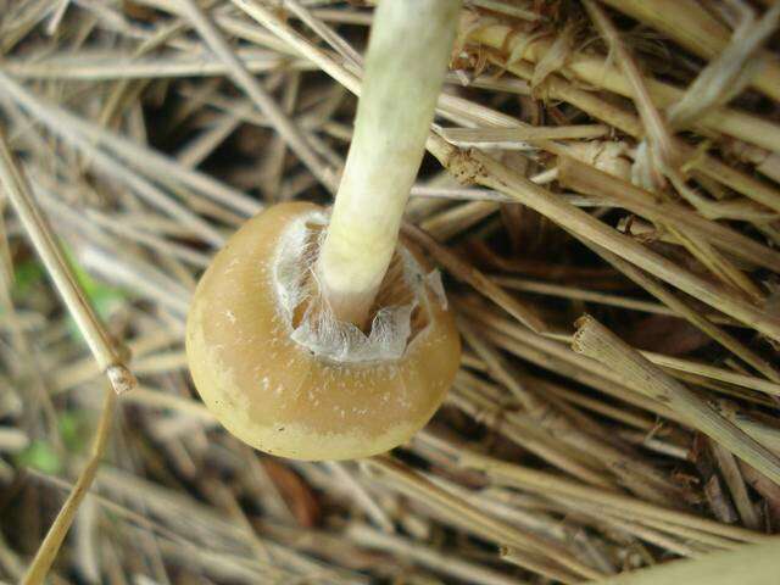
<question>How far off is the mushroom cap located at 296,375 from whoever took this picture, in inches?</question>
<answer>It's roughly 5 in from the lens.</answer>
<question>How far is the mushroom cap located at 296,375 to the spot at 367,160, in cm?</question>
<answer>3 cm</answer>
